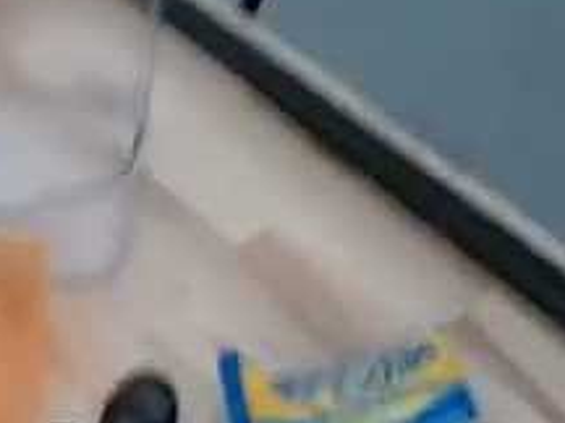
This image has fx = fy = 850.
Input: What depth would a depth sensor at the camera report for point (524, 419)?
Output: Maybe 19.3 inches.
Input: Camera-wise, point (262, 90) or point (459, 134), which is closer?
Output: That would be point (262, 90).
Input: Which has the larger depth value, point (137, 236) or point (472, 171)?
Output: Probably point (472, 171).
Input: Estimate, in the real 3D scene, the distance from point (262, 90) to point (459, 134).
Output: My estimate is 47.9 inches.
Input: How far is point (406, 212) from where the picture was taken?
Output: Looks like 21.9 inches.
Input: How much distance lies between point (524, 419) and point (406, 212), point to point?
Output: About 5.5 inches apart.
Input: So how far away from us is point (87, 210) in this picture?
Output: Its depth is about 21.0 inches.
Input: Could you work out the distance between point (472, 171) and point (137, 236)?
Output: The distance is about 49.7 inches.
